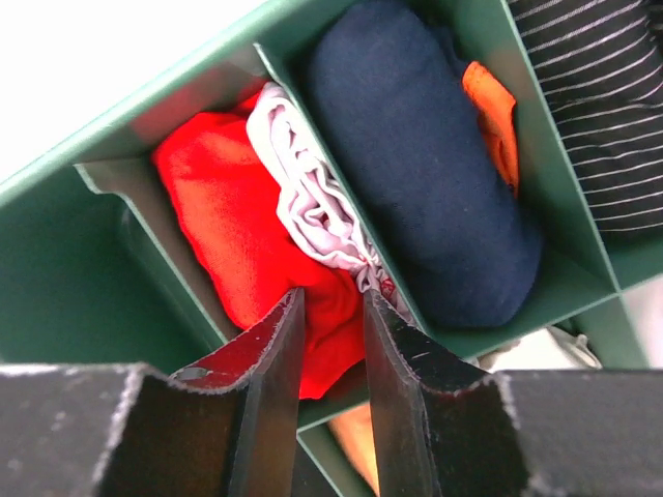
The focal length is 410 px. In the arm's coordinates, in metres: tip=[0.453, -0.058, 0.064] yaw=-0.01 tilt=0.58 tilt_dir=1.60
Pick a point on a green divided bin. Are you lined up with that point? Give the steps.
Green divided bin: at (105, 282)
Going straight down, the gripper lands at: (332, 297)
Offset right in the picture ≈ -0.099 m
Offset up in the picture ≈ -0.003 m
Picture right, in the arm's axes = (cos(yaw), sin(yaw)) = (cos(-0.01), sin(-0.01)) = (1.000, -0.010)
Picture up, in the arm's axes = (-sin(yaw), cos(yaw)) = (0.010, 1.000)
Move = offset right × picture right + offset up × picture up = -0.099 × (1.000, -0.010) + (-0.003) × (0.010, 1.000) = (-0.099, -0.002) m
Target = tip + move = (0.453, -0.058) + (-0.099, -0.002) = (0.354, -0.060) m
Distance to move = √((-0.099)² + (-0.002)²) = 0.099 m
Lined up (within 0.02 m)? 0.099 ≥ 0.02, so no
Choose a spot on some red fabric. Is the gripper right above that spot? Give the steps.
Red fabric: at (224, 194)
Going straight down, the gripper lands at: (332, 297)
Offset right in the picture ≈ -0.032 m
Offset up in the picture ≈ 0.041 m
Picture right, in the arm's axes = (cos(yaw), sin(yaw)) = (cos(-0.01), sin(-0.01)) = (1.000, -0.010)
Picture up, in the arm's axes = (-sin(yaw), cos(yaw)) = (0.010, 1.000)
Move = offset right × picture right + offset up × picture up = -0.032 × (1.000, -0.010) + 0.041 × (0.010, 1.000) = (-0.032, 0.041) m
Target = tip + move = (0.453, -0.058) + (-0.032, 0.041) = (0.421, -0.017) m
Distance to move = √((-0.032)² + 0.041²) = 0.052 m
Lined up (within 0.02 m)? 0.052 ≥ 0.02, so no
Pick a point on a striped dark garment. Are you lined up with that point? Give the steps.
Striped dark garment: at (595, 56)
Going straight down, the gripper lands at: (332, 297)
Offset right in the picture ≈ 0.076 m
Offset up in the picture ≈ 0.079 m
Picture right, in the arm's axes = (cos(yaw), sin(yaw)) = (cos(-0.01), sin(-0.01)) = (1.000, -0.010)
Picture up, in the arm's axes = (-sin(yaw), cos(yaw)) = (0.010, 1.000)
Move = offset right × picture right + offset up × picture up = 0.076 × (1.000, -0.010) + 0.079 × (0.010, 1.000) = (0.077, 0.078) m
Target = tip + move = (0.453, -0.058) + (0.077, 0.078) = (0.530, 0.020) m
Distance to move = √(0.077² + 0.078²) = 0.110 m
Lined up (within 0.02 m)? 0.110 ≥ 0.02, so no
